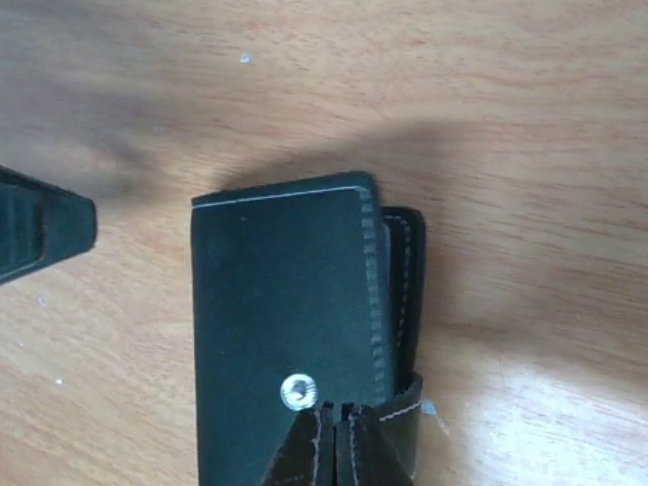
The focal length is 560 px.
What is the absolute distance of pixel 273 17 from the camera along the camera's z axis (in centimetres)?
17.0

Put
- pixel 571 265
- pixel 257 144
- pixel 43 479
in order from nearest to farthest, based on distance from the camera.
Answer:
pixel 571 265 < pixel 257 144 < pixel 43 479

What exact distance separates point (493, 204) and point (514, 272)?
1.8cm

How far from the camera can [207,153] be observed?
186mm

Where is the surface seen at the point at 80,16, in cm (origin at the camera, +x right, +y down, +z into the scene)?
(-9.3, -8.6, 21.3)

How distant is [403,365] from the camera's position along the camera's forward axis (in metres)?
0.142

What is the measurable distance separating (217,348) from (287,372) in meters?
0.025

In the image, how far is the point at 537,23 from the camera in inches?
5.26

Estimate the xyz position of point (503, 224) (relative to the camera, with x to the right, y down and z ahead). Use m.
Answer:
(0.045, -0.005, 0.140)

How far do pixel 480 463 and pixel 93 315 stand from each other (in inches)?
5.99

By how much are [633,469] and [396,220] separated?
3.20 inches

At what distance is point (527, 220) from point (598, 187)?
18 mm

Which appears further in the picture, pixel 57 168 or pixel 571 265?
pixel 57 168

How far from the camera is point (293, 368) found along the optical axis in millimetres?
141

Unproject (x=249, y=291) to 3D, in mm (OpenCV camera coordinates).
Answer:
(-20, 13, 149)

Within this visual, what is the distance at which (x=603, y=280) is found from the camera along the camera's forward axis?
0.130 meters

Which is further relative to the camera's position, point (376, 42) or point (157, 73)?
point (157, 73)

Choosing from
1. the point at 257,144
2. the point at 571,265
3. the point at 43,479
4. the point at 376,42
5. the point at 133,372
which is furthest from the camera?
the point at 43,479

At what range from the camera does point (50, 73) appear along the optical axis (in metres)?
0.223

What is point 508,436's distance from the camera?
14.3 cm

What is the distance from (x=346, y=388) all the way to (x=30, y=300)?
16.8 centimetres

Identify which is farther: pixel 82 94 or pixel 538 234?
pixel 82 94

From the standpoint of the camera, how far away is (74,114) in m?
0.217
